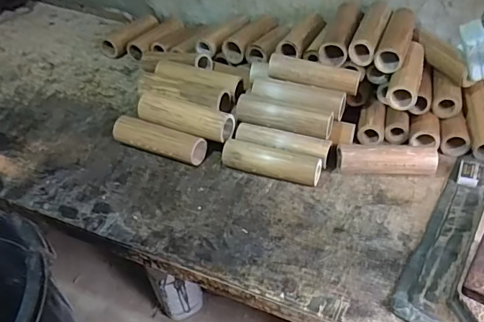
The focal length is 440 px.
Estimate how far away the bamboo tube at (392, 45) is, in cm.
89.2
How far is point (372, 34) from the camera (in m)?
0.892
